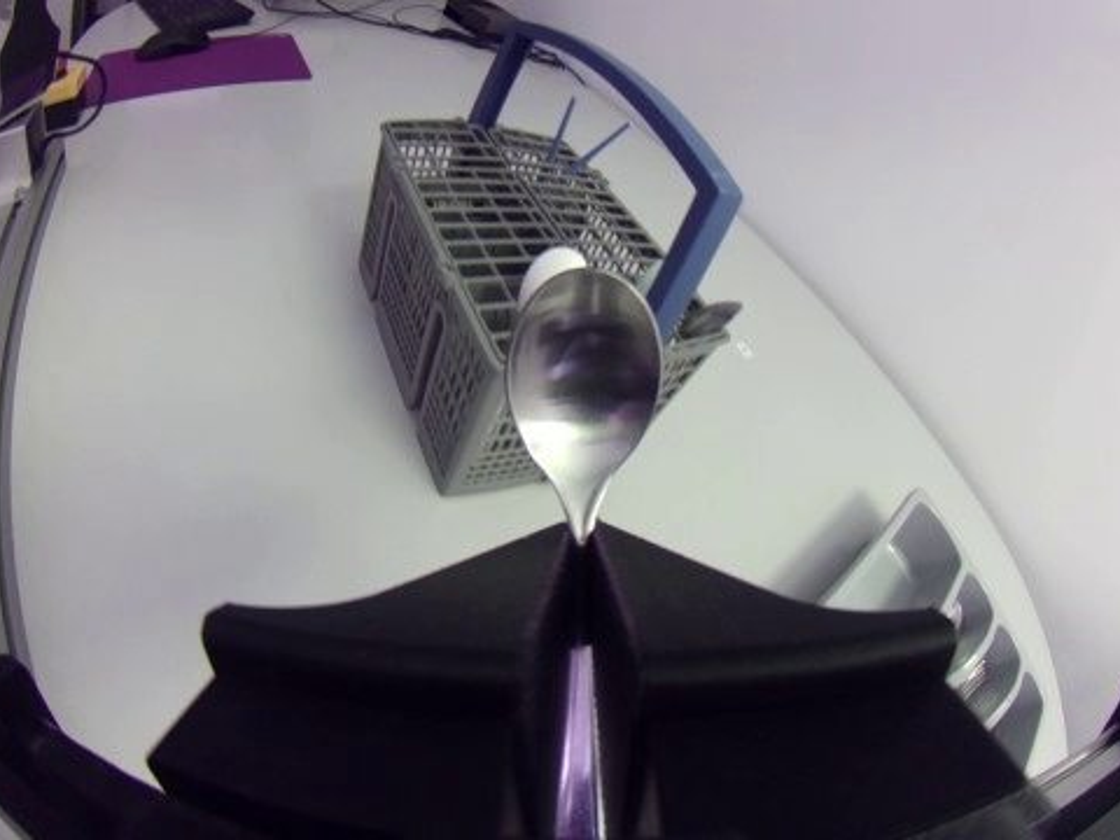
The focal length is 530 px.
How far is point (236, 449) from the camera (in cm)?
25.1
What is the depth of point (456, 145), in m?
0.308
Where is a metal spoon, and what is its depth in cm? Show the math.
Pixel: (586, 346)
Edge pixels: (551, 479), (613, 277)
Size in the image = √((613 - 551)² + (479 - 277)²) = 211 px
Physical size ≈ 3.8 cm
Depth = focal length × physical size / size in the image = 530 × 3.8 / 211 = 9.5 cm
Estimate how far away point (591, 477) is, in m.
0.095
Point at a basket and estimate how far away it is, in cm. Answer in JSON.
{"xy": [477, 201], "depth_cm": 27.9}
